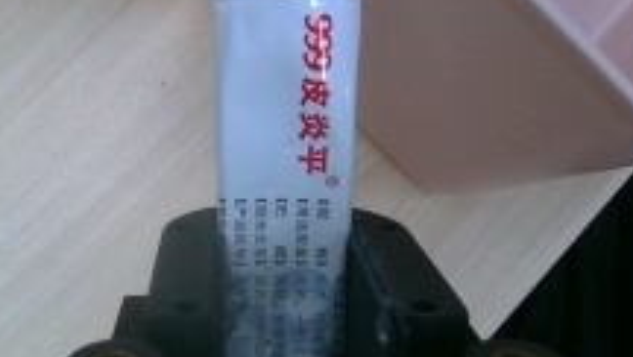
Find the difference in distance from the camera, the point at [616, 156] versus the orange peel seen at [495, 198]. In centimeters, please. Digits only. Orange peel not found.
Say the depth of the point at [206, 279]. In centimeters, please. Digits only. 8.2
